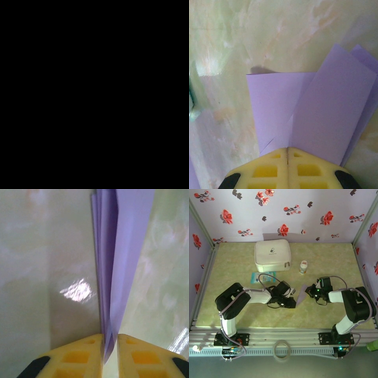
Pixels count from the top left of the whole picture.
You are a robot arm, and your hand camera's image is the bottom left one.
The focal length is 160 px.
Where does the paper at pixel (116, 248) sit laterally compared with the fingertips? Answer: right 0.3 cm
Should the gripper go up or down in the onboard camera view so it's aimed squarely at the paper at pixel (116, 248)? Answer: up
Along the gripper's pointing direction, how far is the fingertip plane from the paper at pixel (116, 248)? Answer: approx. 1.4 cm
